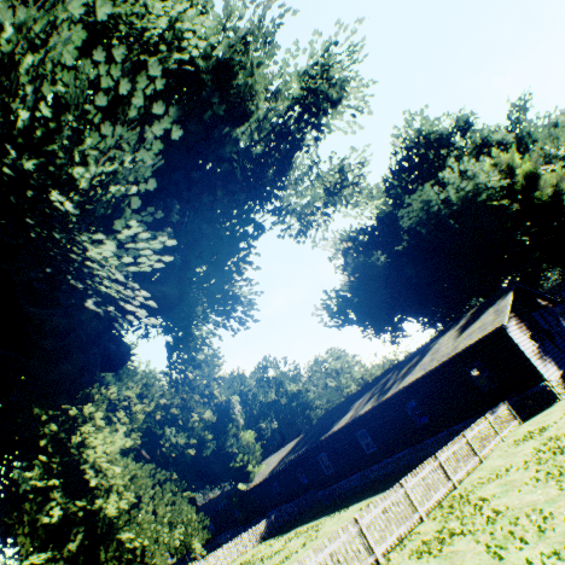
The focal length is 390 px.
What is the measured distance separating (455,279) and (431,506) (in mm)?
28988

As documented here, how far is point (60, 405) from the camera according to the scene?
1411 centimetres

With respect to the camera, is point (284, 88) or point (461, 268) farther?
point (461, 268)

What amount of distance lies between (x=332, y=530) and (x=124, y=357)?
14.2 meters

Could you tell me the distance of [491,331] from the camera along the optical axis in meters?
20.3

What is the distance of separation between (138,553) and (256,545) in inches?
990

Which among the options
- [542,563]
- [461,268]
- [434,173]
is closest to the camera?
[542,563]

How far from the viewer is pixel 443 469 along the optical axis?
13803 millimetres

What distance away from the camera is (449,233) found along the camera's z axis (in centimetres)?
3578

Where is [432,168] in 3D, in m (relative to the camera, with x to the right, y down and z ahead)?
(16.59, -12.45, 44.81)

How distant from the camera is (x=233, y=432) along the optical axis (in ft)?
156

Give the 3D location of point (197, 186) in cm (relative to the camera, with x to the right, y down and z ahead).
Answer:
(-416, -455, 1900)

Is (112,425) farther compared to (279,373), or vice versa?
(279,373)

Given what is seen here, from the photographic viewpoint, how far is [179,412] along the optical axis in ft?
134

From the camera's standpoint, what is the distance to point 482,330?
2136 centimetres

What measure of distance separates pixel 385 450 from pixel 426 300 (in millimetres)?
15419

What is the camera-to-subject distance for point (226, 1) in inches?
921

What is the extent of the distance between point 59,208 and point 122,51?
4.37 m

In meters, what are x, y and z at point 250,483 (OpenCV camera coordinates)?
(-3.90, 24.13, 44.17)

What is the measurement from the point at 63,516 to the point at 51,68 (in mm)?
10801

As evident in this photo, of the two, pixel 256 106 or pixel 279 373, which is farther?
pixel 279 373

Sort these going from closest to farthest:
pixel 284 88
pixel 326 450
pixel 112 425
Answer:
pixel 112 425 → pixel 284 88 → pixel 326 450

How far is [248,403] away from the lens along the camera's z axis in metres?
57.1
